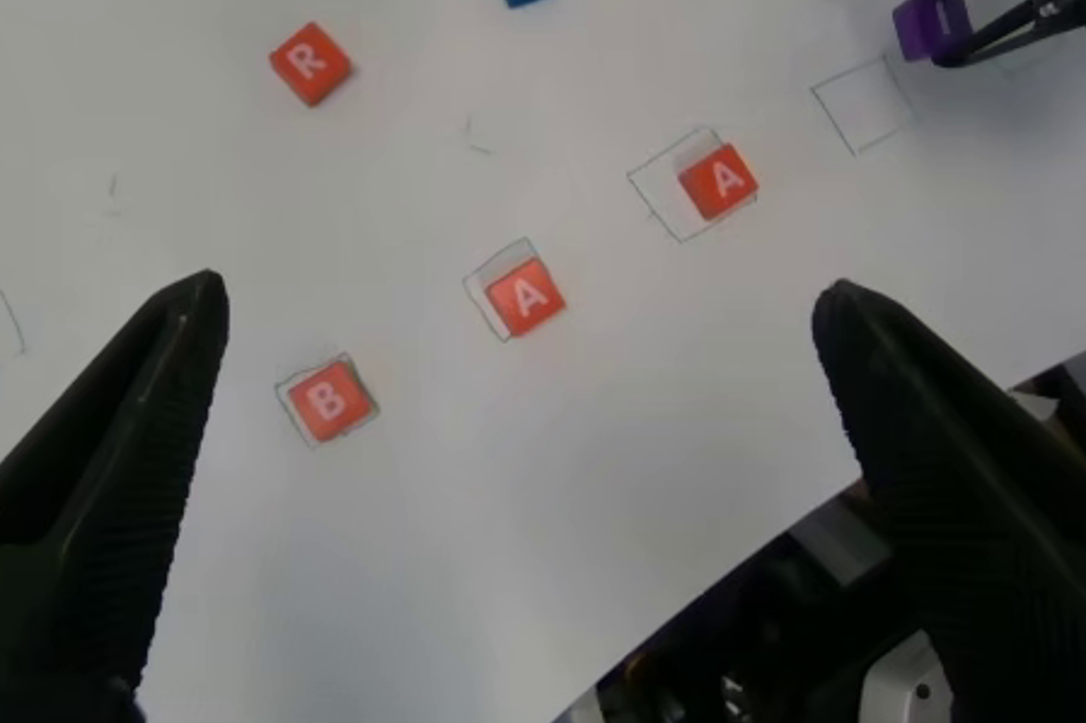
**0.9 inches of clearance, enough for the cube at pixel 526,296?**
No

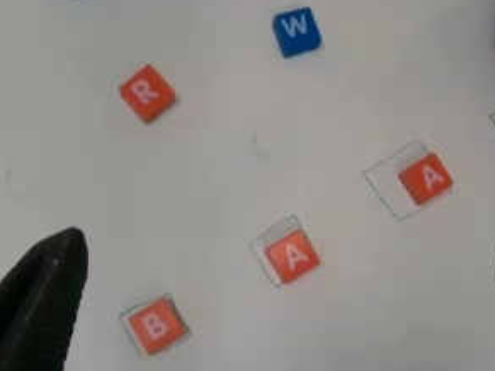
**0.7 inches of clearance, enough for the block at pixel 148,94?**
No

